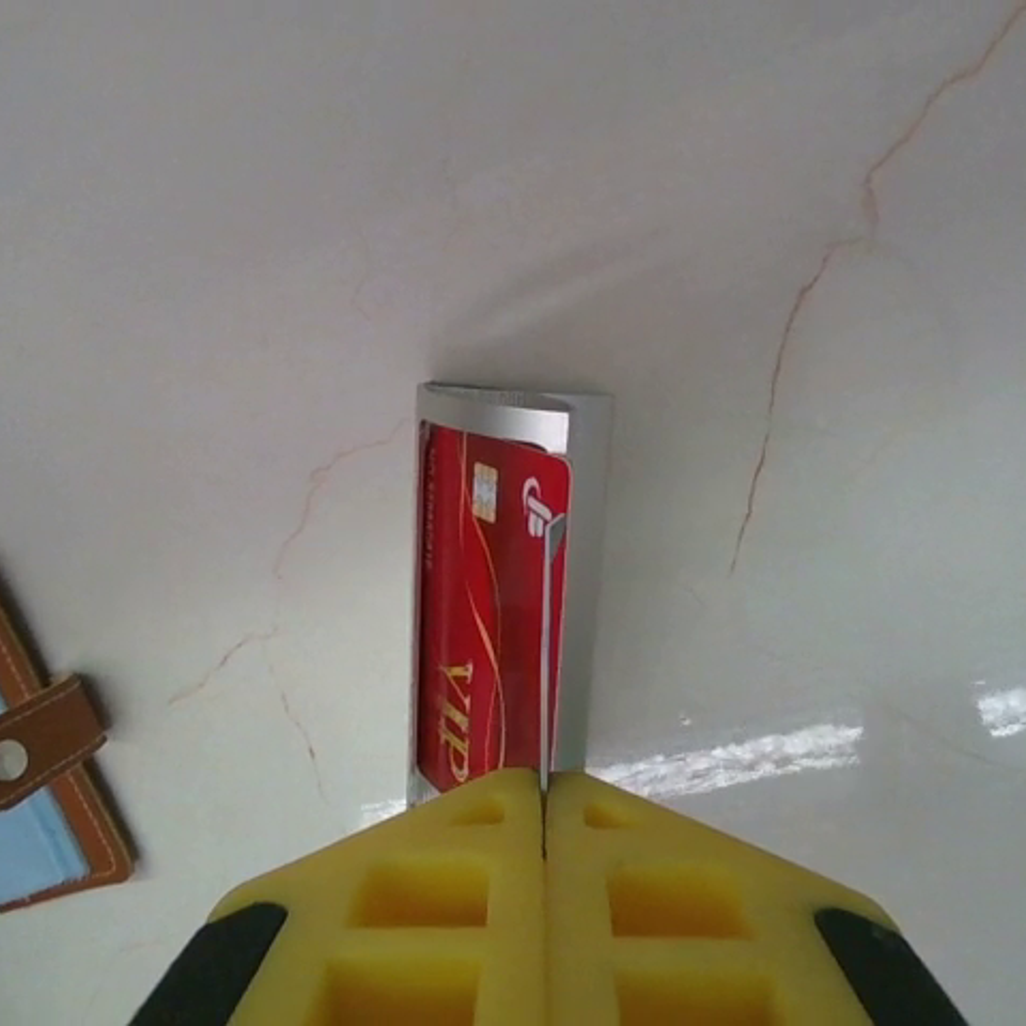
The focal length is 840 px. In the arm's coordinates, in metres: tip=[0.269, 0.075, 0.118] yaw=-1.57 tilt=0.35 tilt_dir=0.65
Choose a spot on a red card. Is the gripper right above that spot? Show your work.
Red card: pixel (488, 620)
Where the gripper would land: (644, 573)
Offset right in the image: about -0.027 m
Offset up in the image: about -0.003 m
Image right, in the arm's axes = (cos(yaw), sin(yaw)) = (cos(-1.57), sin(-1.57)) = (0.001, -1.000)
Image up, in the arm's axes = (-sin(yaw), cos(yaw)) = (1.000, 0.001)
Move = offset right * image right + offset up * image up = -0.027 * (0.001, -1.000) + (-0.003) * (1.000, 0.001) = (-0.003, 0.027) m
Target = tip + move = (0.269, 0.075) + (-0.003, 0.027) = (0.266, 0.102) m
Length of the move = sqrt((-0.003)^2 + 0.027^2) = 0.027 m
Lined up (within 0.02 m)? 0.027 >= 0.02, so no
